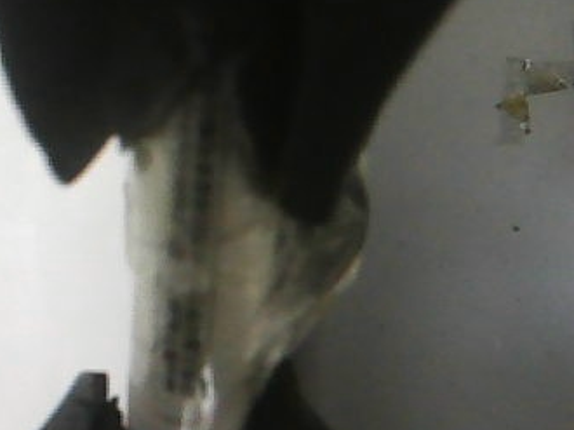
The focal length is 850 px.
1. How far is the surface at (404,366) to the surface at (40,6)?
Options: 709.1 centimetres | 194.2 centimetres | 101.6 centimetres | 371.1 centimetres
101.6 centimetres
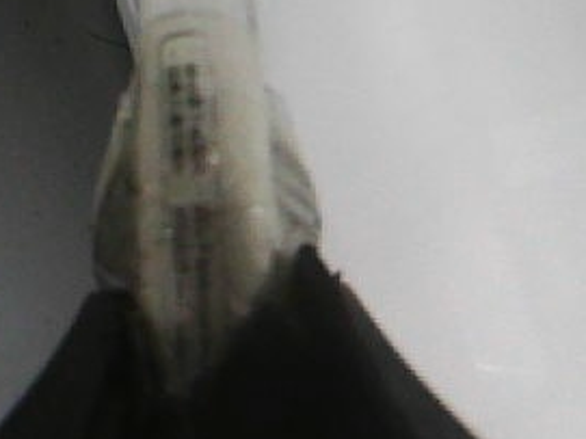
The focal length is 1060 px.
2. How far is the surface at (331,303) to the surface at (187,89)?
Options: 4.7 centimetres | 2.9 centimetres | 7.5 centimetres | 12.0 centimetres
2.9 centimetres
